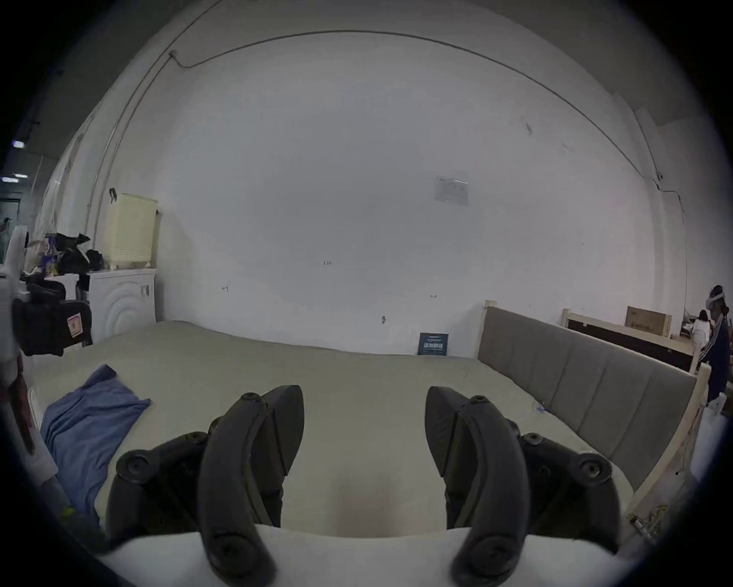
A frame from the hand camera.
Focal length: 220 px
- sensor-to-pixel (401, 137) distance: 43.2 inches.
- sensor-to-pixel (410, 175) distance: 44.2 inches.
- sensor-to-pixel (327, 227) distance: 44.9 inches.
- sensor-to-pixel (257, 141) distance: 42.1 inches.
- sensor-to-pixel (344, 417) distance: 22.7 inches.
